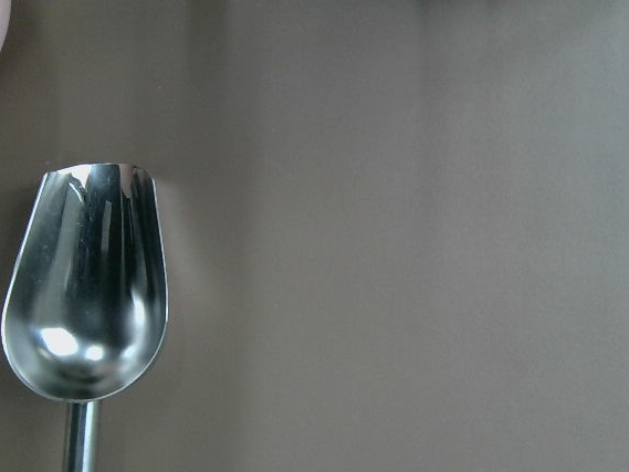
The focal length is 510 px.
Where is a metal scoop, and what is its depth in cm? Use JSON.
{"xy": [84, 317], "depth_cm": 31.1}
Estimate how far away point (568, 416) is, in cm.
33.3
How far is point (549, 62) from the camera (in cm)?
32.7
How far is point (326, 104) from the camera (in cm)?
33.1
